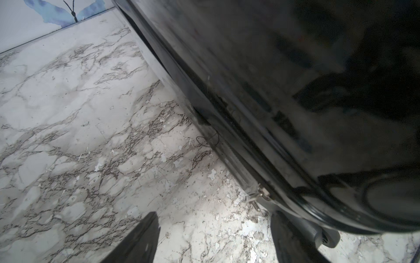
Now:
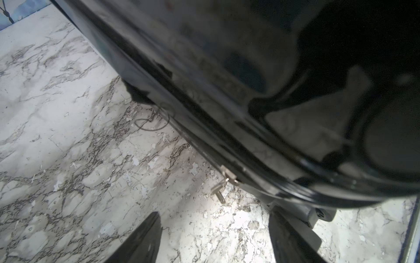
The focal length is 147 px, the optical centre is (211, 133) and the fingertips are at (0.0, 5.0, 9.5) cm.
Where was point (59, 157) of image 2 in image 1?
[102, 143]
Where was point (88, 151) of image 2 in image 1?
[125, 142]
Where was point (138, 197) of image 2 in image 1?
[162, 190]
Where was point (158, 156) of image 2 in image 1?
[182, 157]
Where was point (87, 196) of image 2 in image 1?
[120, 181]
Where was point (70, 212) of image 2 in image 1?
[105, 191]
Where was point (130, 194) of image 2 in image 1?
[155, 186]
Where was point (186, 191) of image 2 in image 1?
[203, 193]
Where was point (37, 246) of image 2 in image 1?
[77, 214]
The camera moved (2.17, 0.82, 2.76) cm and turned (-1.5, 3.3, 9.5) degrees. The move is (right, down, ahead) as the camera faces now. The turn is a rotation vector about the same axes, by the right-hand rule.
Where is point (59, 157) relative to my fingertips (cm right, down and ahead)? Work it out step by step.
Match in image 1: (102, 143)
Lens distortion: small
Without the rotation = (102, 143) rotated by (1.5, -3.3, -9.5) degrees = (92, 159)
Disparity in x = 92 - 59 = 33 px
Pixels from centre = 92 - 211 = -119 px
Depth = (focal length × move right - pixels from centre × move ahead) / disparity = (147 × 2.17 - (-119) × 2.76) / 33 = (318.99 - (-328.44)) / 33 = 647.43 / 33 = 19.6 cm
Right of the camera ≈ -20.3 cm
Down from the camera ≈ 2.9 cm
From the fingertips = (right, down, depth) - fingertips = (-20.3, 2.9, 19.6) - (0.0, 5.0, 9.5) = (-20.3, -2.1, 10.1) cm
Would the fingertips close on that exact spot? no
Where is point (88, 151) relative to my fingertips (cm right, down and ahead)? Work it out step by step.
Match in image 1: (125, 142)
Lens distortion: small
Without the rotation = (125, 142) rotated by (1.5, -3.3, -9.5) degrees = (116, 154)
Disparity in x = 116 - 88 = 28 px
Pixels from centre = 116 - 211 = -95 px
Depth = (focal length × move right - pixels from centre × move ahead) / disparity = (147 × 2.17 - (-95) × 2.76) / 28 = (318.99 - (-262.2)) / 28 = 581.19 / 28 = 20.8 cm
Right of the camera ≈ -17.5 cm
Down from the camera ≈ 2.3 cm
From the fingertips = (right, down, depth) - fingertips = (-17.5, 2.3, 20.8) - (0.0, 5.0, 9.5) = (-17.5, -2.7, 11.3) cm
Would the fingertips close on that exact spot? no
